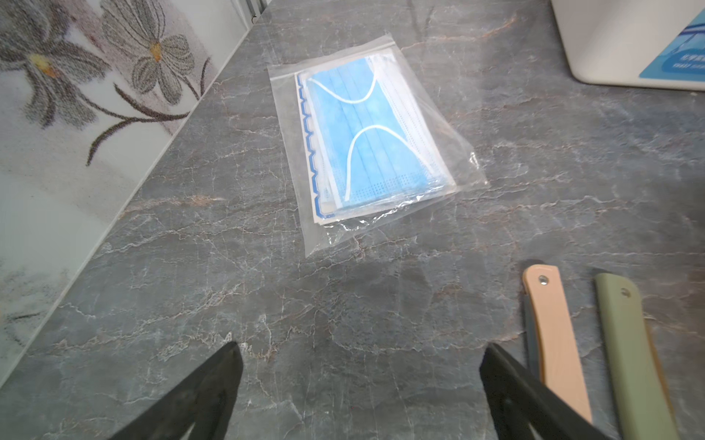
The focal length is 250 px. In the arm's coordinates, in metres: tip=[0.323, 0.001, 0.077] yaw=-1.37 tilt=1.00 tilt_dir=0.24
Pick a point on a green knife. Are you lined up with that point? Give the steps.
Green knife: at (644, 408)
Spot straight below the gripper: (364, 362)
Gap right in the image ≈ 0.152 m
Gap up in the image ≈ -0.022 m
Image right, in the arm's axes = (cos(yaw), sin(yaw)) = (cos(-1.37), sin(-1.37)) = (0.199, -0.980)
Image up, in the arm's axes = (-sin(yaw), cos(yaw)) = (0.980, 0.199)
Move = gap right * image right + gap up * image up = 0.152 * (0.199, -0.980) + (-0.022) * (0.980, 0.199) = (0.009, -0.153) m
Target = tip + move = (0.323, 0.001) + (0.009, -0.153) = (0.332, -0.152) m
Distance to move = sqrt(0.009^2 + (-0.153)^2) = 0.153 m
Lined up (within 0.02 m)? 0.153 >= 0.02, so no
